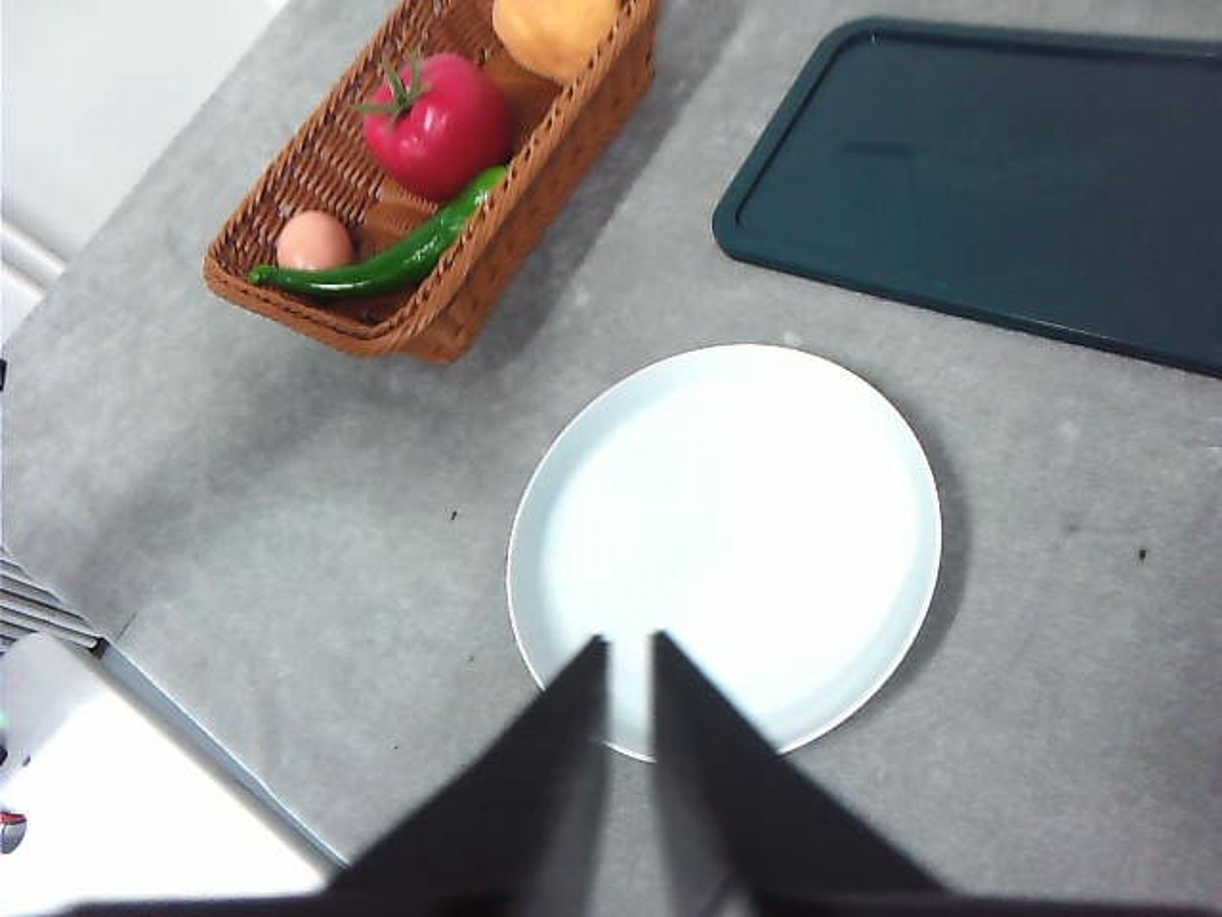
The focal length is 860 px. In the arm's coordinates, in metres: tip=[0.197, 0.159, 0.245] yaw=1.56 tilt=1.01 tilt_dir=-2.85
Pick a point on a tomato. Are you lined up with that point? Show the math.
Tomato: pixel (442, 119)
Going straight down, the gripper lands at: (898, 869)
Gap right in the picture ≈ -0.177 m
Gap up in the picture ≈ 0.383 m
Picture right, in the arm's axes = (cos(yaw), sin(yaw)) = (cos(1.56), sin(1.56)) = (0.011, 1.000)
Picture up, in the arm's axes = (-sin(yaw), cos(yaw)) = (-1.000, 0.011)
Move = gap right × picture right + gap up × picture up = -0.177 × (0.011, 1.000) + 0.383 × (-1.000, 0.011) = (-0.385, -0.173) m
Goal = tip + move = (0.197, 0.159) + (-0.385, -0.173) = (-0.188, -0.014) m
Length of the move = √((-0.385)² + (-0.173)²) = 0.422 m
Lined up (within 0.02 m)? 0.422 ≥ 0.02, so no
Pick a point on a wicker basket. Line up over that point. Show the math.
Wicker basket: pixel (501, 251)
Going straight down, the gripper lands at: (898, 869)
Gap right in the picture ≈ -0.156 m
Gap up in the picture ≈ 0.308 m
Picture right, in the arm's axes = (cos(yaw), sin(yaw)) = (cos(1.56), sin(1.56)) = (0.011, 1.000)
Picture up, in the arm's axes = (-sin(yaw), cos(yaw)) = (-1.000, 0.011)
Move = gap right × picture right + gap up × picture up = -0.156 × (0.011, 1.000) + 0.308 × (-1.000, 0.011) = (-0.310, -0.153) m
Goal = tip + move = (0.197, 0.159) + (-0.310, -0.153) = (-0.113, 0.006) m
Length of the move = √((-0.310)² + (-0.153)²) = 0.346 m
Lined up before the move (within 0.02 m)? 0.346 ≥ 0.02, so no
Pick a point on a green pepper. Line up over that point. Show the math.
Green pepper: pixel (384, 258)
Going straight down, the gripper lands at: (898, 869)
Gap right in the picture ≈ -0.228 m
Gap up in the picture ≈ 0.323 m
Picture right, in the arm's axes = (cos(yaw), sin(yaw)) = (cos(1.56), sin(1.56)) = (0.011, 1.000)
Picture up, in the arm's axes = (-sin(yaw), cos(yaw)) = (-1.000, 0.011)
Move = gap right × picture right + gap up × picture up = -0.228 × (0.011, 1.000) + 0.323 × (-1.000, 0.011) = (-0.326, -0.224) m
Goal = tip + move = (0.197, 0.159) + (-0.326, -0.224) = (-0.129, -0.065) m
Length of the move = √((-0.326)² + (-0.224)²) = 0.396 m
Lined up before the move (within 0.02 m)? 0.396 ≥ 0.02, so no
